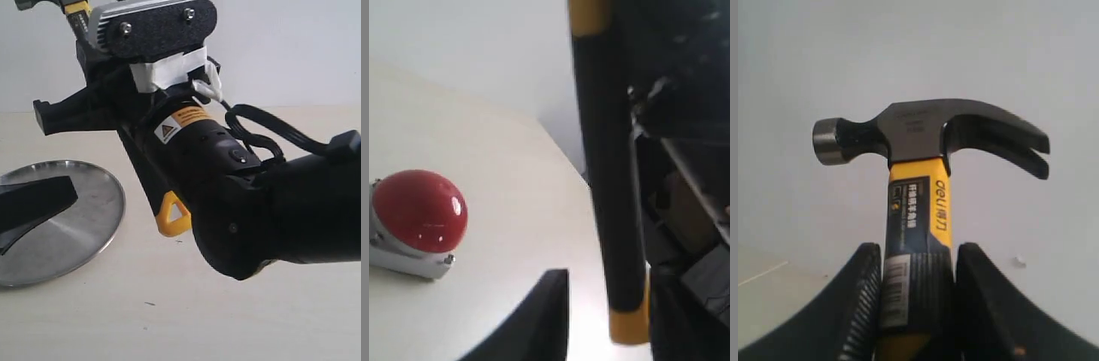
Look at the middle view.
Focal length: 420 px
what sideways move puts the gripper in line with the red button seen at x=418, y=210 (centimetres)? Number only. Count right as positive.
-16.7
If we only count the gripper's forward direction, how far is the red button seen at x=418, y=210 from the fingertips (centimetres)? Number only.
24.4
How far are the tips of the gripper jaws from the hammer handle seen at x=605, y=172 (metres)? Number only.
0.038
